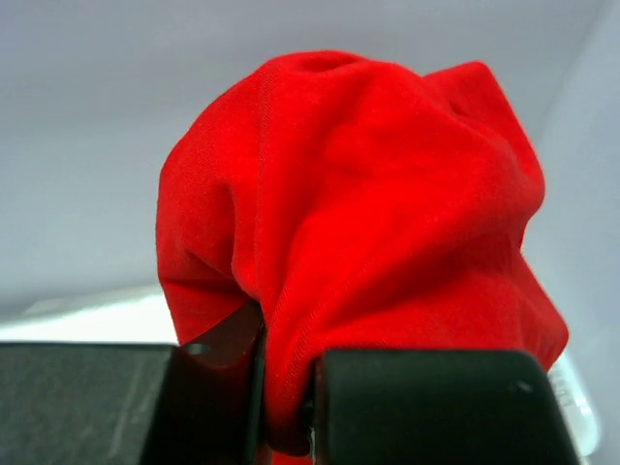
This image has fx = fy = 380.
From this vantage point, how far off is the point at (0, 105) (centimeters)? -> From the viewpoint of this photo, the point at (0, 105) is 37.7 centimeters away.
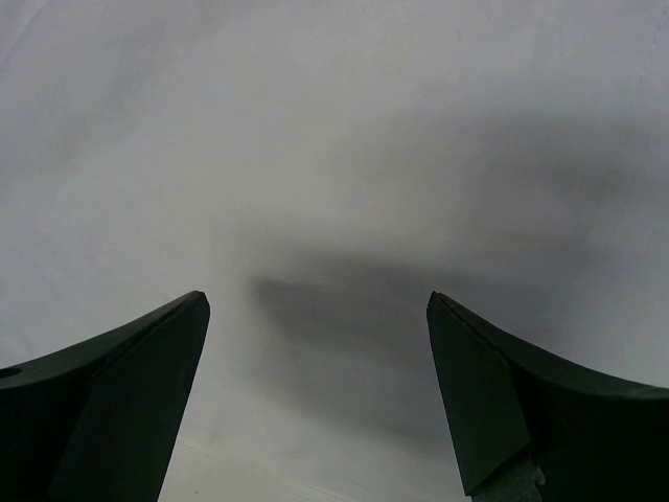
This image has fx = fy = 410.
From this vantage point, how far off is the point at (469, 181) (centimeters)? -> From the viewpoint of this photo, the point at (469, 181) is 13.6 centimeters away.
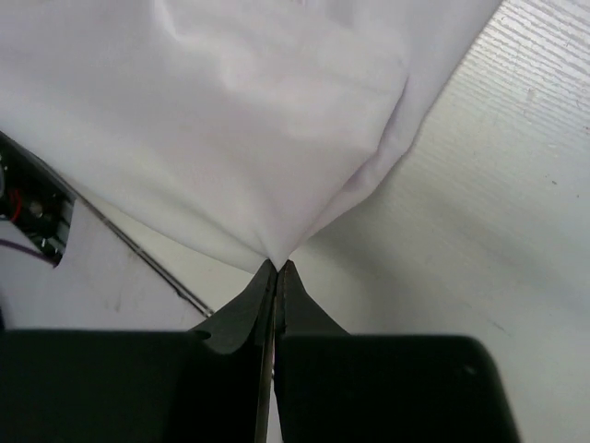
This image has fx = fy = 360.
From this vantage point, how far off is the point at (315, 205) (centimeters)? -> From the viewpoint of this photo, the point at (315, 205) is 22.5 centimeters away.
